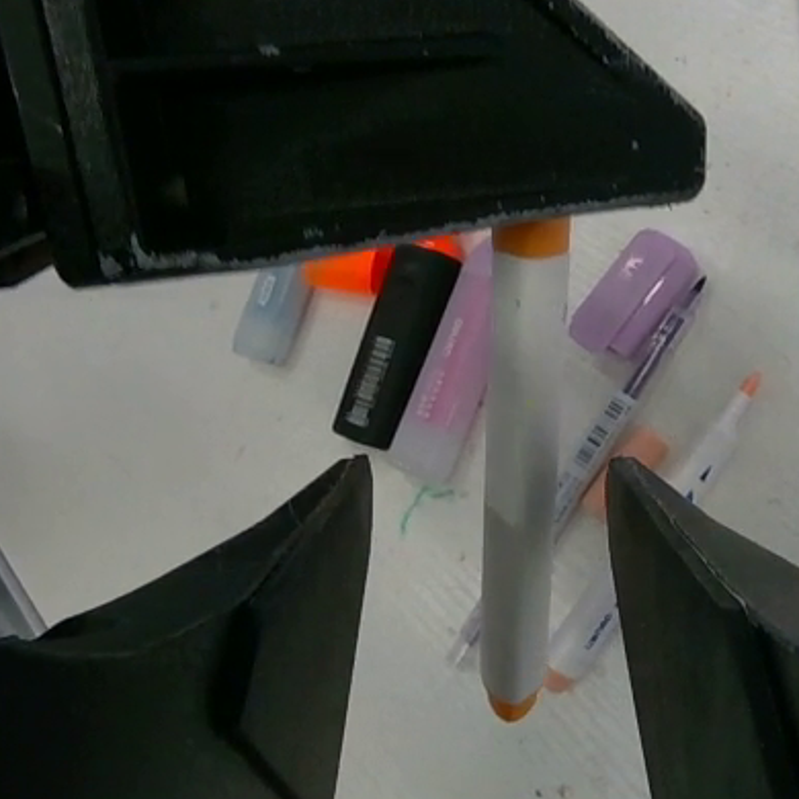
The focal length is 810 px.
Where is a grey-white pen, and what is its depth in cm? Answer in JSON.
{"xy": [519, 480], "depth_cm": 13.7}
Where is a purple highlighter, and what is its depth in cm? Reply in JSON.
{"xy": [636, 296], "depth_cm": 25.0}
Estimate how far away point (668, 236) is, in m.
0.269
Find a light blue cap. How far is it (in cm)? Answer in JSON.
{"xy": [269, 320], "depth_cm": 31.1}
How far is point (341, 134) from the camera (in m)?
0.102
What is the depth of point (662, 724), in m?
0.100
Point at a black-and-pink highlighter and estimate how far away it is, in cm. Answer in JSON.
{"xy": [400, 345], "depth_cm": 28.3}
